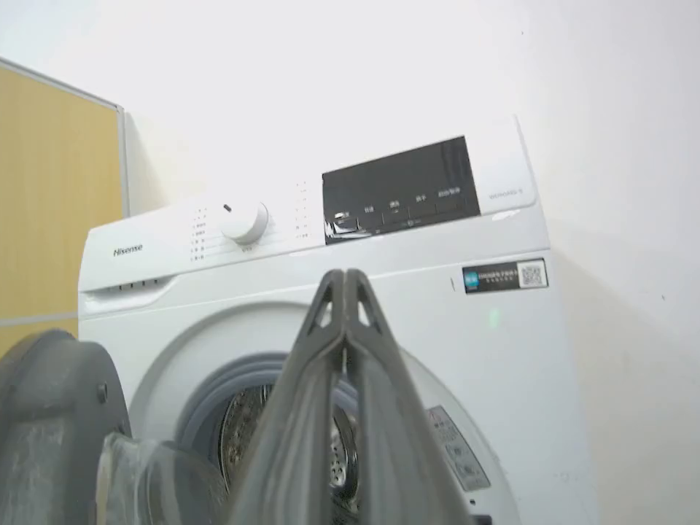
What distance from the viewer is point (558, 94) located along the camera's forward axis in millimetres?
616

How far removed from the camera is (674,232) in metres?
0.562

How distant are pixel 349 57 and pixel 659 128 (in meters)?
0.585

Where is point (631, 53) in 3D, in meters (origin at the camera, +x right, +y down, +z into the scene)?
(0.466, -0.346, 0.580)

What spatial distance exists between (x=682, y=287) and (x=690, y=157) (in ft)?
0.680

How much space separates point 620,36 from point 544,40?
118 mm

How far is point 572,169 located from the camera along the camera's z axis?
617mm

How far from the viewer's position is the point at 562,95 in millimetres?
614

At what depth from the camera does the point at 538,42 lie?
0.630m

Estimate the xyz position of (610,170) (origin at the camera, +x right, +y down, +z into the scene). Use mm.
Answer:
(434, -154, 595)

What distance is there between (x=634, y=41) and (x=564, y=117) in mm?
161

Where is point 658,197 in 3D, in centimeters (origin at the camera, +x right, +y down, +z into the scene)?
(49.5, -10.5, 57.1)

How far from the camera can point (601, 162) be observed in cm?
60.1

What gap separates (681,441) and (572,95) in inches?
22.92

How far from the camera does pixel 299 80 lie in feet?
2.654

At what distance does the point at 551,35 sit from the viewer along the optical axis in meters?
0.623

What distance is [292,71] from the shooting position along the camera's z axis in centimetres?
81.5
